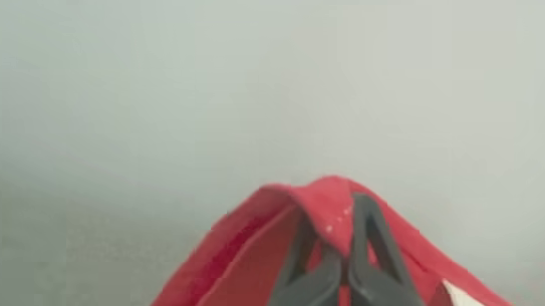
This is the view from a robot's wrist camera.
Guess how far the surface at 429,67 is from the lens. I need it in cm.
It's about 54.3 cm away.
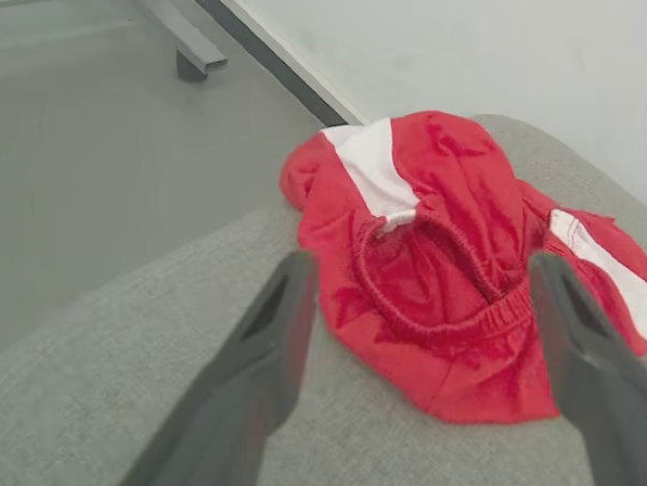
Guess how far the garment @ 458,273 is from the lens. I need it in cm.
It's about 27.3 cm away.
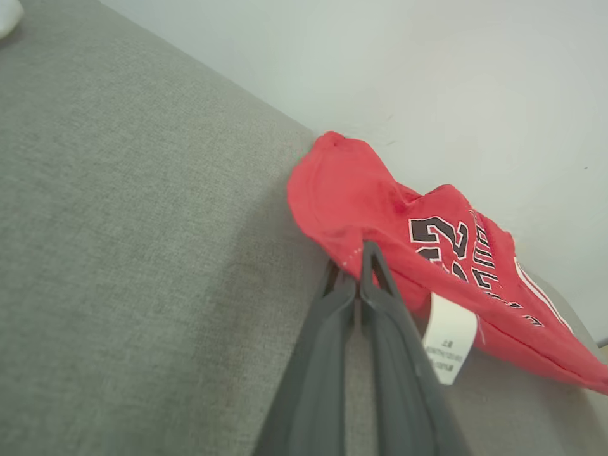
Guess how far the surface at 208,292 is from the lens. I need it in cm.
It's about 16.0 cm away.
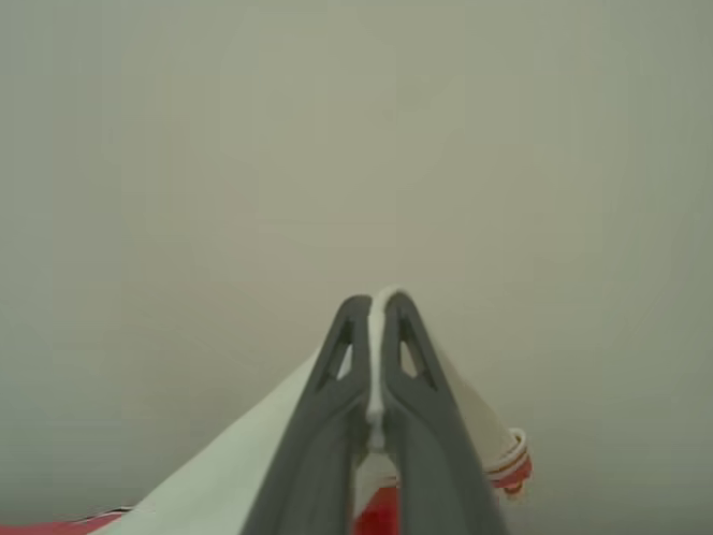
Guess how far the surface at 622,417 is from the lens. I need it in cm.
It's about 36.5 cm away.
